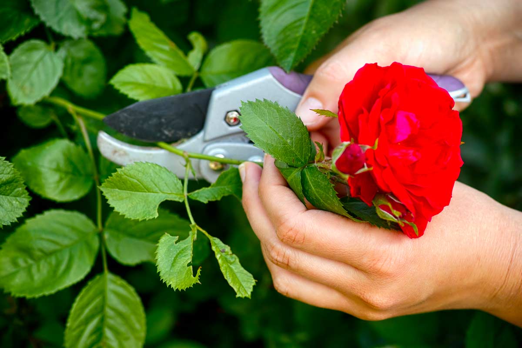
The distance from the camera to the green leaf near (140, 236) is 355 millimetres.
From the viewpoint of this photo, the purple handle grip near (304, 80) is 349 millimetres away.
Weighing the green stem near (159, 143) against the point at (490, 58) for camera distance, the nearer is the green stem near (159, 143).
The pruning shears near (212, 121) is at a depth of 343 millimetres.
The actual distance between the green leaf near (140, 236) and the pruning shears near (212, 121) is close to 72 millimetres.
